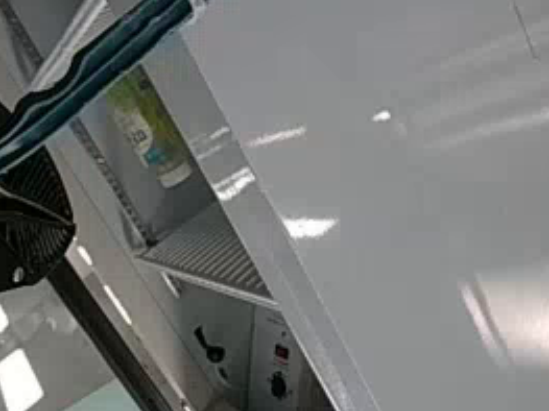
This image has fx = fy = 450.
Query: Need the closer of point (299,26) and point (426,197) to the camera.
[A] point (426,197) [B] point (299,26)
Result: B
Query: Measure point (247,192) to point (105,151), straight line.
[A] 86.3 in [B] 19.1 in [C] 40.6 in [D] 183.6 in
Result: B
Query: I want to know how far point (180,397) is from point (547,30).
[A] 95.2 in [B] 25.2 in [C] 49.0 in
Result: B
